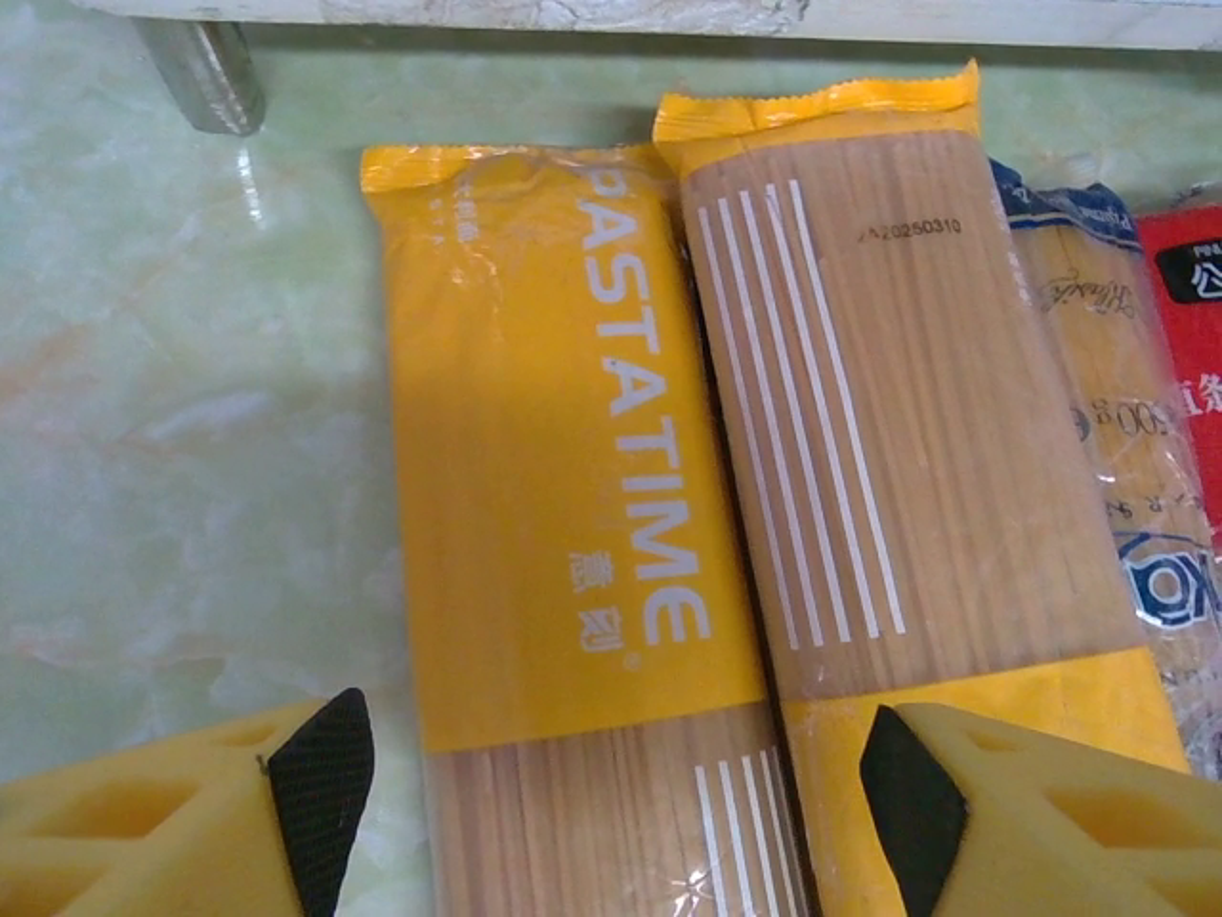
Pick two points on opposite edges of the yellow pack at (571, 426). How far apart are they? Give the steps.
Actual size: about 7.7 cm
Edges: (398, 453), (708, 406)
Apparent size = sqrt((708 - 398)^2 + (453 - 406)^2) = 314 px
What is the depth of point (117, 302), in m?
0.192
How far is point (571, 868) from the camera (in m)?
0.152
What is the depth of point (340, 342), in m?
0.201
